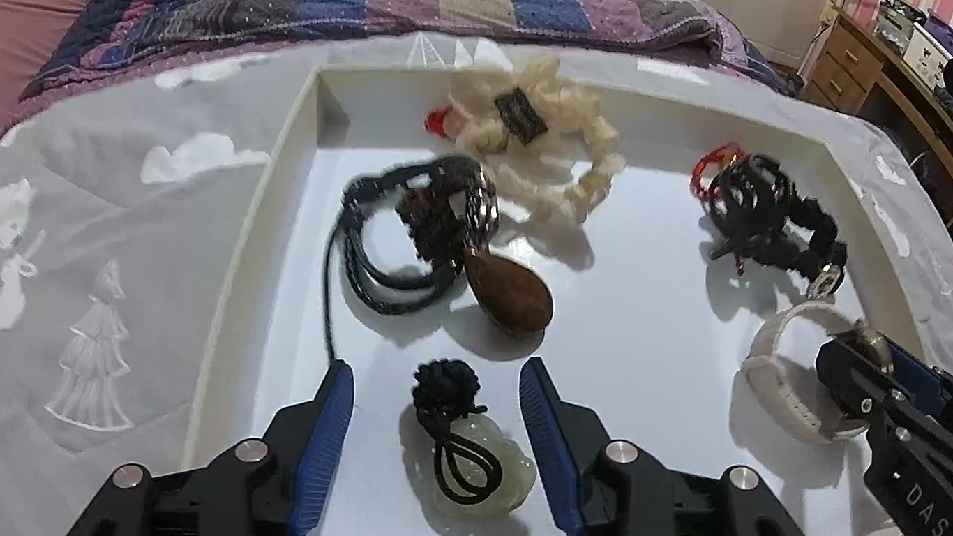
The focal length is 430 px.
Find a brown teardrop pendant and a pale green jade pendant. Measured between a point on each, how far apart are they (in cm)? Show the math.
Brown teardrop pendant: at (515, 296), depth ≈ 14.4 cm
Pale green jade pendant: at (490, 470), depth ≈ 11.4 cm
Difference in the image plane ≈ 5.0 cm
Depth difference = 14.4 − 11.4 = 3.0 cm
Distance = √(difference in the image plane² + depth difference²) = √(5.0² + 3.0²) = 5.8 cm
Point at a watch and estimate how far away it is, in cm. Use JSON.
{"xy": [783, 371], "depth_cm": 12.0}
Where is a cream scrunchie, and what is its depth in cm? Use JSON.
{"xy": [545, 147], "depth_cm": 18.7}
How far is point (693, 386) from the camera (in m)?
0.142
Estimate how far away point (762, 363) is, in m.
0.129
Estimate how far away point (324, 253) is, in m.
0.170
